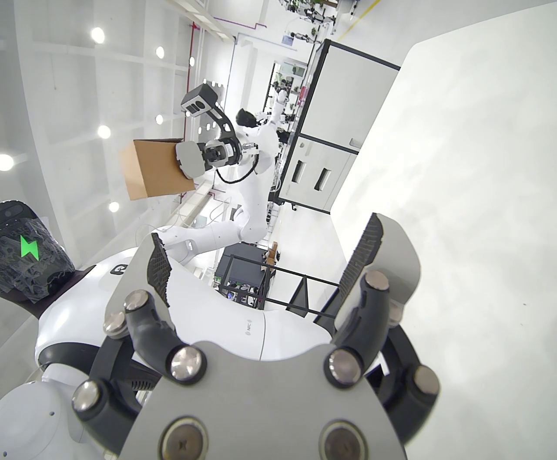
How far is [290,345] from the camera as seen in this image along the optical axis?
18.33 inches

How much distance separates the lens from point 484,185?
27.0 centimetres

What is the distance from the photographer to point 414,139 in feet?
1.481

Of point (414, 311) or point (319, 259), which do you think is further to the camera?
point (319, 259)

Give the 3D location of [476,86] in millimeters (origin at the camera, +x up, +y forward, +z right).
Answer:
(238, 311, 356)

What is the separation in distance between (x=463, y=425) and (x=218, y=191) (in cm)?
650.1

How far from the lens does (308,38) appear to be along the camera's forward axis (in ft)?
16.110

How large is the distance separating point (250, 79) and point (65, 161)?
483.4cm

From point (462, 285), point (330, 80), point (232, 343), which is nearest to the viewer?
point (462, 285)

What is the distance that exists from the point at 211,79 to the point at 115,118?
10.150 ft

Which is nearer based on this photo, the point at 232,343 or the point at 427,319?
the point at 427,319

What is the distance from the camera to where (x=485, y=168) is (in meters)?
0.272

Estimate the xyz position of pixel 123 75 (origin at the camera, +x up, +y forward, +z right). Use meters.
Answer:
(3.054, 3.968, -2.918)

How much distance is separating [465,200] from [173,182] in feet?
1.485

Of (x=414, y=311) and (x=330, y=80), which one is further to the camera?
(x=330, y=80)

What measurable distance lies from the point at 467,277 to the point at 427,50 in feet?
1.859

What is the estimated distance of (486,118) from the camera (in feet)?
0.935

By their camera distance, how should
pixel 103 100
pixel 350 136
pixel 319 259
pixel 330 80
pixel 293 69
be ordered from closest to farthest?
1. pixel 330 80
2. pixel 350 136
3. pixel 319 259
4. pixel 103 100
5. pixel 293 69

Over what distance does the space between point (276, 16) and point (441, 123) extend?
688.4 cm

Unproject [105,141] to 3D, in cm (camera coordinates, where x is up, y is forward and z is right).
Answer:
(170.8, 404.7, -327.5)

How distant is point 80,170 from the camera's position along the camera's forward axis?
12.435 ft

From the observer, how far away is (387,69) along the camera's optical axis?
2.622 feet

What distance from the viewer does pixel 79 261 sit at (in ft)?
14.155
